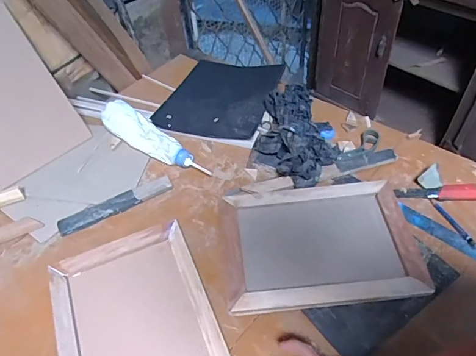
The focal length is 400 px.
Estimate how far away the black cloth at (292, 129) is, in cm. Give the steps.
Edges: (296, 84), (296, 187)
Actual span ≈ 20.1 cm
Apparent span = 187 - 84 = 103 px
Depth = focal length × actual span / apparent span = 400 × 20.1 / 103 = 78.1 cm
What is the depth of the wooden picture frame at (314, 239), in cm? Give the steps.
Edges: (226, 261), (416, 242)
Actual span ≈ 30.8 cm
Apparent span = √((416 - 226)² + (261 - 242)²) = 191 px
Depth = focal length × actual span / apparent span = 400 × 30.8 / 191 = 64.5 cm
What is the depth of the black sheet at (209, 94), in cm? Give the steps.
Edges: (150, 118), (284, 66)
Actual span ≈ 32.5 cm
Apparent span = √((284 - 150)² + (118 - 66)²) = 144 px
Depth = focal length × actual span / apparent span = 400 × 32.5 / 144 = 90.3 cm
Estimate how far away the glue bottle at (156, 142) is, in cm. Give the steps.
Edges: (111, 101), (210, 175)
Actual span ≈ 24.8 cm
Apparent span = √((210 - 111)² + (175 - 101)²) = 124 px
Depth = focal length × actual span / apparent span = 400 × 24.8 / 124 = 80.0 cm
